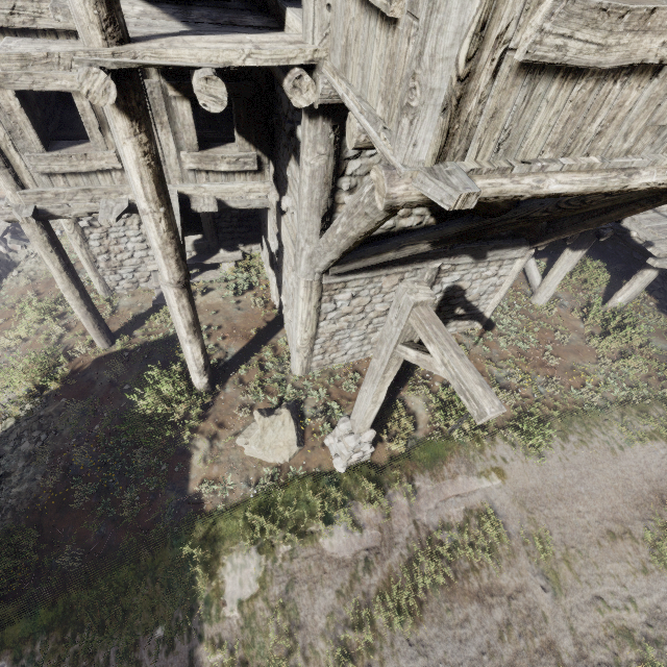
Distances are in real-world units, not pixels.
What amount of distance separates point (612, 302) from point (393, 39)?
10500 mm

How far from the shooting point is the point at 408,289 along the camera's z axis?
3.42 meters

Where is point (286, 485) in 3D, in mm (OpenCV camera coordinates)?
(-946, 3027, 6656)

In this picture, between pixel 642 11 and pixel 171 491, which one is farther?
pixel 171 491

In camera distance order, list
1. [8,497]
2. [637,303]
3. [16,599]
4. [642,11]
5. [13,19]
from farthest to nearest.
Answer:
[637,303] > [8,497] > [16,599] > [13,19] > [642,11]

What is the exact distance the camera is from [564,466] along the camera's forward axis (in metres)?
6.90

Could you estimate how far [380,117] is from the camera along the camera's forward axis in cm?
285

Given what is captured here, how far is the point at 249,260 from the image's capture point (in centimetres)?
1105

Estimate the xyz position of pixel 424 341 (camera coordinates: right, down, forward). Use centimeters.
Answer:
(92, 8, 335)

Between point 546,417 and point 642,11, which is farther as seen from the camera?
point 546,417

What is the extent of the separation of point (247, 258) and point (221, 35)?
757 centimetres

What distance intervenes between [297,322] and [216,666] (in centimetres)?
563

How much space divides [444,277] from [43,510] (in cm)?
958

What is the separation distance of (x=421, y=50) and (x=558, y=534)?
25.3 feet

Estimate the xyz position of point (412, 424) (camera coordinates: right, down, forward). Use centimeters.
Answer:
(172, 200, 730)

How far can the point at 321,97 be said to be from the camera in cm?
358

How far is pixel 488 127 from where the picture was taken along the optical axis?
2453 millimetres

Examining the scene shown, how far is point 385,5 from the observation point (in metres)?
2.29

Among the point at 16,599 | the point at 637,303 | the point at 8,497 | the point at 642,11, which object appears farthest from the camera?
the point at 637,303

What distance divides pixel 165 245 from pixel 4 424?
7.32 metres

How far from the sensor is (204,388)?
7703 millimetres

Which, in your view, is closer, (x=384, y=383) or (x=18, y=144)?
(x=384, y=383)

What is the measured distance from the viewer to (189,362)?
6.94 meters
